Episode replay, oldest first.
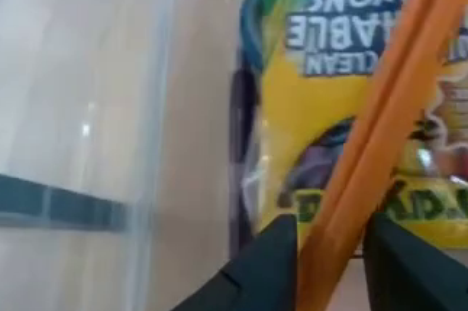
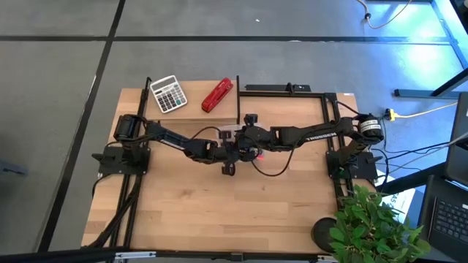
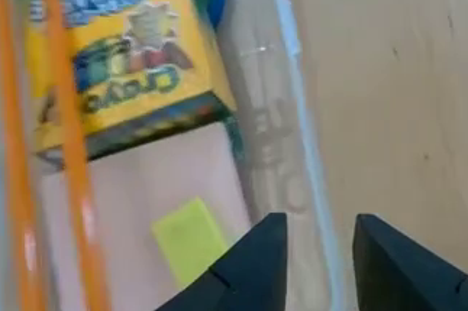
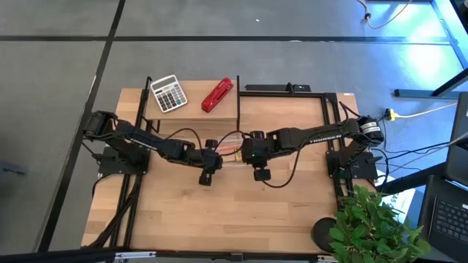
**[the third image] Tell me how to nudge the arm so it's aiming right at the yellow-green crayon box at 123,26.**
Left: 2.8 in / up: 1.6 in.

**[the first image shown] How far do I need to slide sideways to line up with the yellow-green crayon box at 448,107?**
Right: 1.2 in.

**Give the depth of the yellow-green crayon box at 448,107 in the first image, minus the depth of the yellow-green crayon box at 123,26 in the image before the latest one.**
-2.8 in.

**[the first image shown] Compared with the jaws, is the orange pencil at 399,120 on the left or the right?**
Right.

